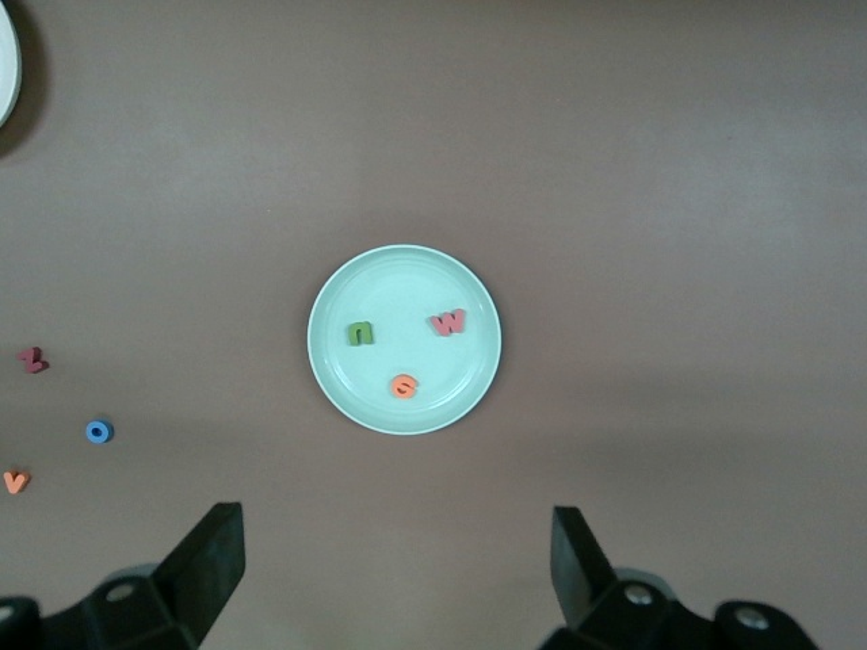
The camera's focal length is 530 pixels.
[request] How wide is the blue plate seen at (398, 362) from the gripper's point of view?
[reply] Roughly 7.8 inches.
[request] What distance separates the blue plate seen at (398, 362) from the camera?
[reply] The blue plate seen at (398, 362) sits about 22.1 inches away.
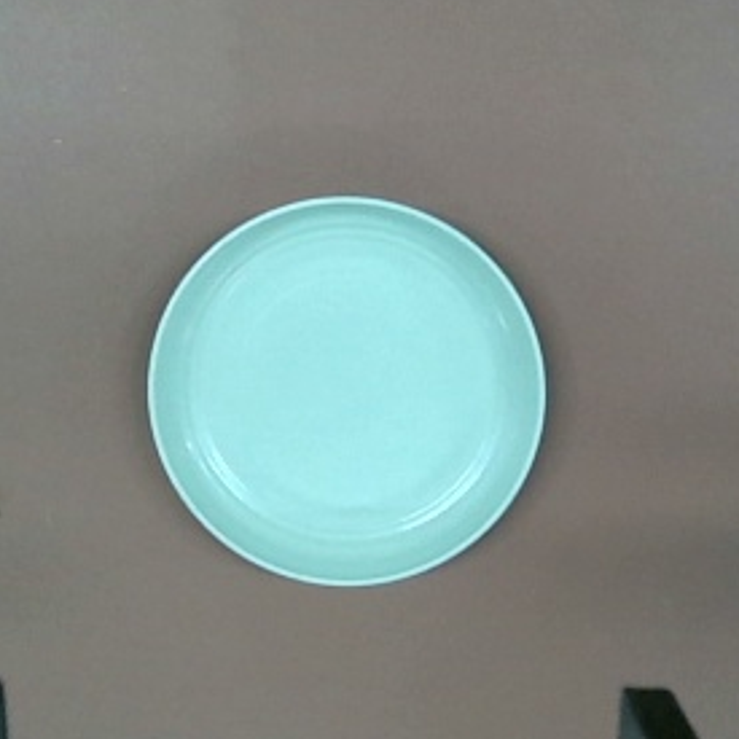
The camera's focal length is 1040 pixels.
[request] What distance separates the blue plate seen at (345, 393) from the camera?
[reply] The blue plate seen at (345, 393) sits about 21.3 inches away.
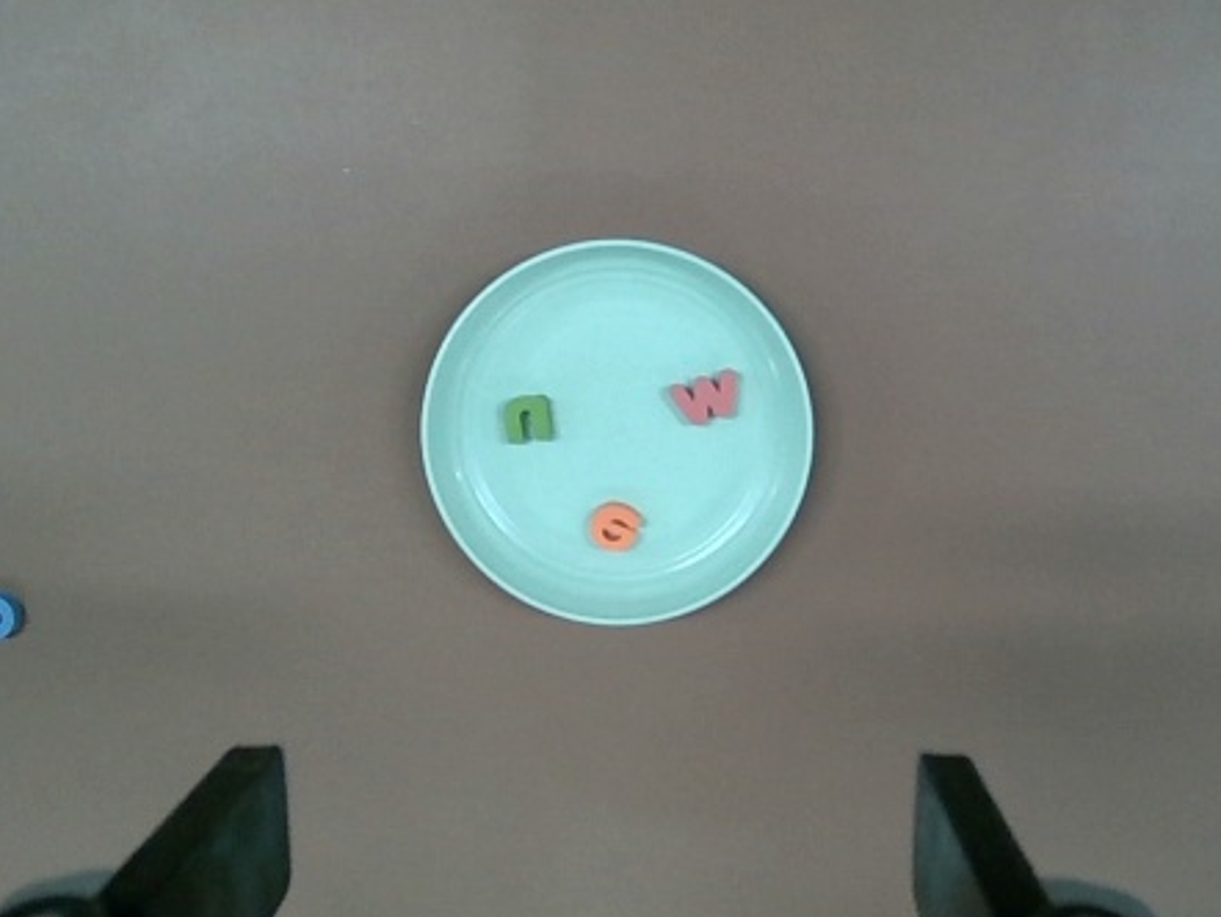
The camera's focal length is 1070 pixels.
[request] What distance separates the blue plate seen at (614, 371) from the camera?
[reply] The blue plate seen at (614, 371) sits about 21.9 inches away.
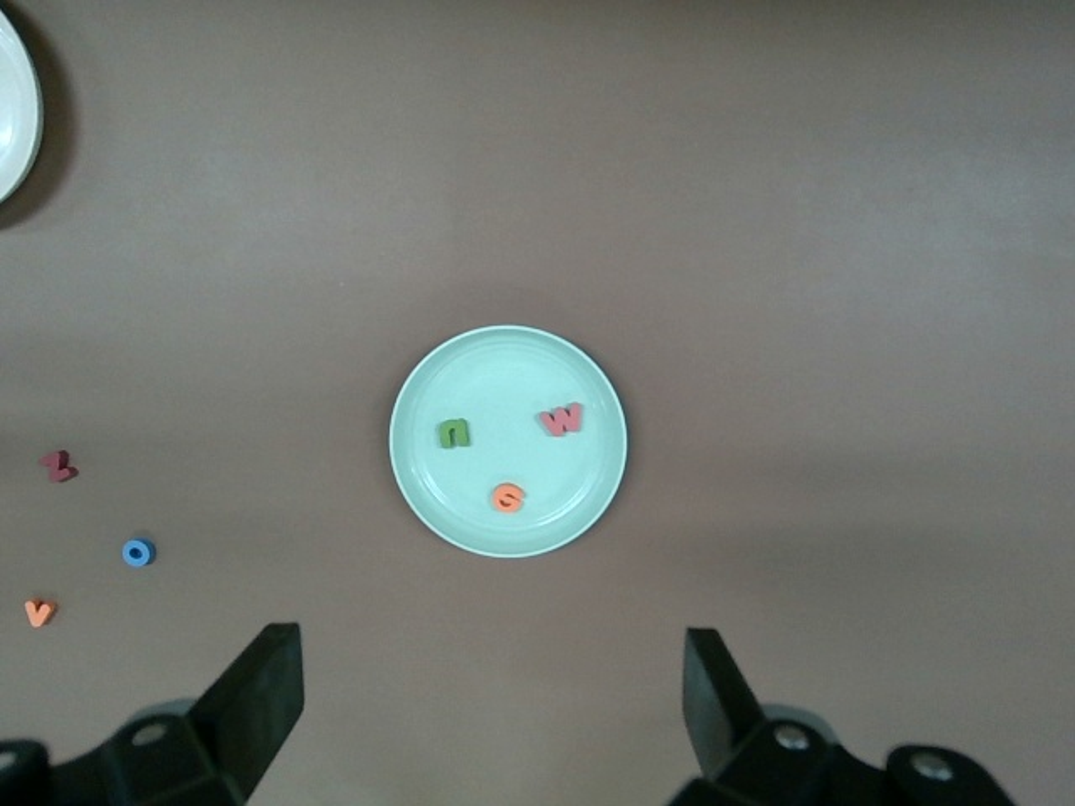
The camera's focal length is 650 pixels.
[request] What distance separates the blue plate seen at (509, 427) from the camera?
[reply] The blue plate seen at (509, 427) sits about 22.1 inches away.
